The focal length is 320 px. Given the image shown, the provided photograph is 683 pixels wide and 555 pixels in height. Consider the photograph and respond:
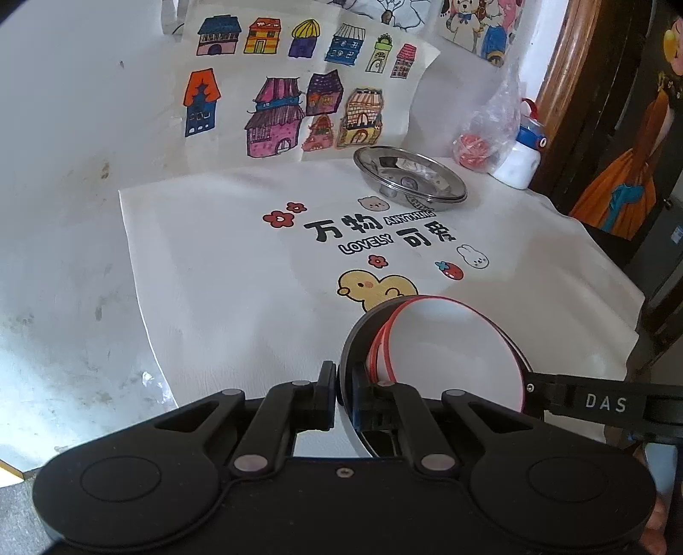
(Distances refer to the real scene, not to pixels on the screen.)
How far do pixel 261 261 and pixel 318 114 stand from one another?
0.836ft

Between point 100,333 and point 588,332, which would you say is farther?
point 100,333

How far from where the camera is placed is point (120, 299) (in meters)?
0.390

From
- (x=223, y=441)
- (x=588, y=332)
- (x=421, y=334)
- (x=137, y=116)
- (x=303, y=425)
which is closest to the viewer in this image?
(x=223, y=441)

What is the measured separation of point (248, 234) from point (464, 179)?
433 millimetres

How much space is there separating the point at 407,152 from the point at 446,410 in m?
0.467

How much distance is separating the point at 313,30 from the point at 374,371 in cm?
38.9

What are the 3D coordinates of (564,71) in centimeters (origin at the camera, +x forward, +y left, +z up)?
(44.9, -49.4, 49.9)

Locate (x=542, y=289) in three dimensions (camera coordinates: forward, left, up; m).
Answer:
(0.343, -0.246, 0.006)

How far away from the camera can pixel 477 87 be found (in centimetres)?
51.7

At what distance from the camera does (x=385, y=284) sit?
0.926ft

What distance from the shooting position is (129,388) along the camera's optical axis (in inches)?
20.29

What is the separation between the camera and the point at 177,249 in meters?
0.254

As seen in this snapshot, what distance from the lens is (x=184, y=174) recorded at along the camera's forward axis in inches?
13.34

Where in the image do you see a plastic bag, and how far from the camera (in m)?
(483, 141), 0.536 m

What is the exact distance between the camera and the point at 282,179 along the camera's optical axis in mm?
380

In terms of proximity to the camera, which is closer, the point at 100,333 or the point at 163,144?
the point at 163,144

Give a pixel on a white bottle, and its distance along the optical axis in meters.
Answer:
[521,158], 0.540 meters

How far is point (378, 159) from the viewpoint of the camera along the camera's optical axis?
1.453 feet
